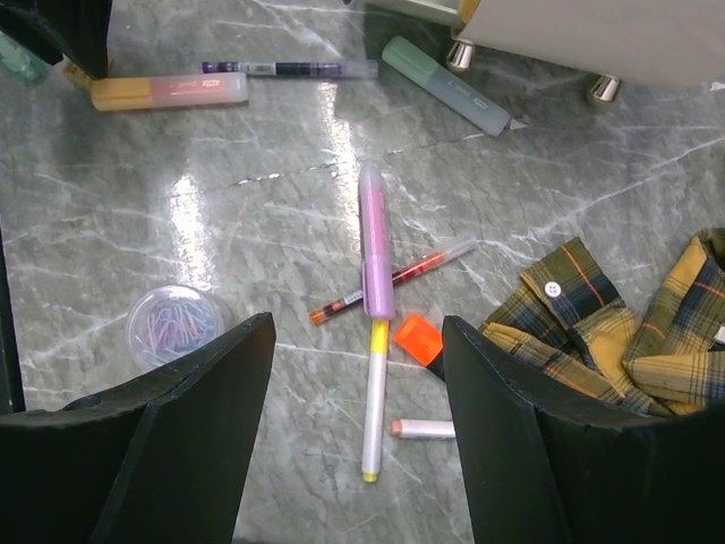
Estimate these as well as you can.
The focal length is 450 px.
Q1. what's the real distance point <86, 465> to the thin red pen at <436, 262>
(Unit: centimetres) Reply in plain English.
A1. As the crow flies, point <86, 465> to the thin red pen at <436, 262> is 30.9 cm.

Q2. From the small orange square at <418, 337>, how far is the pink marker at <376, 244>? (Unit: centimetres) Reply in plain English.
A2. The small orange square at <418, 337> and the pink marker at <376, 244> sit about 7.6 cm from each other.

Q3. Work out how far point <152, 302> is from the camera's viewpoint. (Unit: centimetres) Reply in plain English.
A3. The camera is separated from point <152, 302> by 28.9 cm.

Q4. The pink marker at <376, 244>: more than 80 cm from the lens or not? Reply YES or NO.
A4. NO

